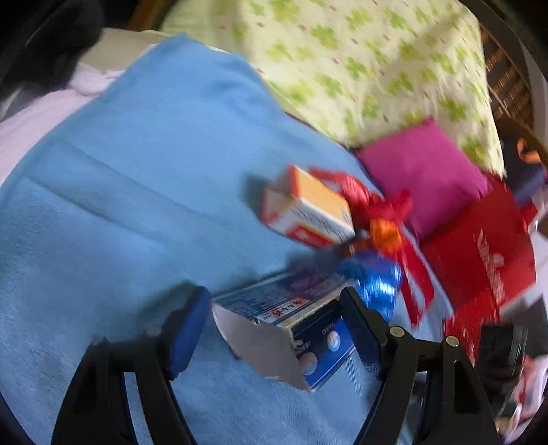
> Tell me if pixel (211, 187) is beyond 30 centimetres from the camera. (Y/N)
N
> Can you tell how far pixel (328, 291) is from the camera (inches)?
About 4.8 inches from the camera.
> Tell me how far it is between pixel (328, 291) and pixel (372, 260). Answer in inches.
I get 3.0 inches.
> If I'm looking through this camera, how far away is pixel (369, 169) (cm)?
61.2 centimetres.
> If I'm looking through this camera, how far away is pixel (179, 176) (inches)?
Its depth is about 6.7 inches.
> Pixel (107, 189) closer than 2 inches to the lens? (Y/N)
N
